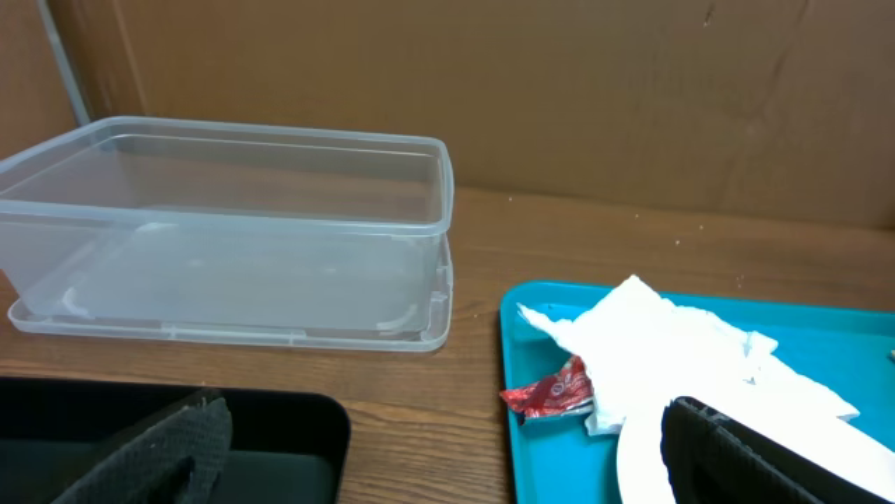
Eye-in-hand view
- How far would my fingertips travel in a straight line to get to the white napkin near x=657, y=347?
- 28.6 centimeters
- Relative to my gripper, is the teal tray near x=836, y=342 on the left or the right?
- right
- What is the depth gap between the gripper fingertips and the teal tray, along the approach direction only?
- 24.4 centimeters
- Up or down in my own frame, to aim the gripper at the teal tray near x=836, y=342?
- down
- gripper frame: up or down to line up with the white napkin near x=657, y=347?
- down
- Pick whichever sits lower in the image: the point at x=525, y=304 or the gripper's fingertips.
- the gripper's fingertips
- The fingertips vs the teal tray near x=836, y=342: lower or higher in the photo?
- lower
